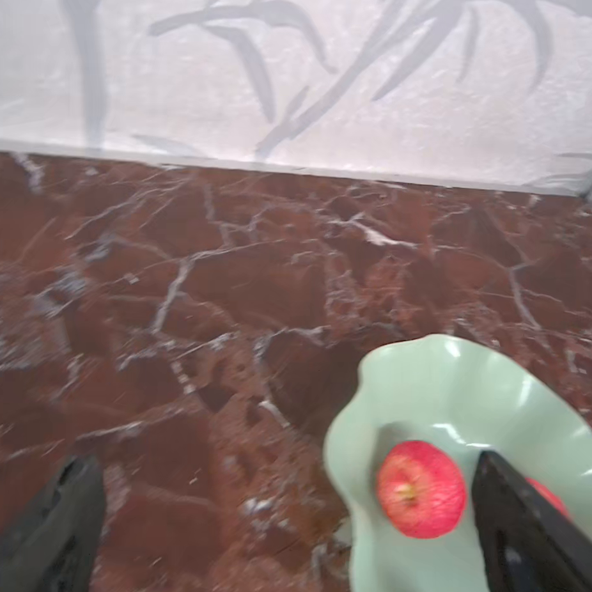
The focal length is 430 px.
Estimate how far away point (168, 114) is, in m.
0.507
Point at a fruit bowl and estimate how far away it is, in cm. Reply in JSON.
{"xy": [445, 392], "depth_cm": 35.9}
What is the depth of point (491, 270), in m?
0.535
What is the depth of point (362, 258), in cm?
48.7
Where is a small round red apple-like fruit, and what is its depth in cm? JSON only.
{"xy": [419, 482], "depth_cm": 28.7}
